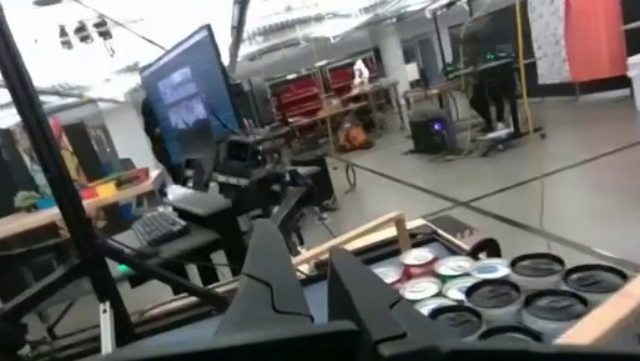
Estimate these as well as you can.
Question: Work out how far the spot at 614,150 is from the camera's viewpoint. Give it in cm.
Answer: 359.8 centimetres

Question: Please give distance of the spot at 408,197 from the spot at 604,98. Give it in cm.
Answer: 342.2 centimetres

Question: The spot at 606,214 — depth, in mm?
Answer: 2586 millimetres

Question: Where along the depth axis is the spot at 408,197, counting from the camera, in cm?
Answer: 367.0 centimetres

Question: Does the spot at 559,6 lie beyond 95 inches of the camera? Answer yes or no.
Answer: Yes

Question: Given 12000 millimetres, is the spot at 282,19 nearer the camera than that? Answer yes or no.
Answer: Yes

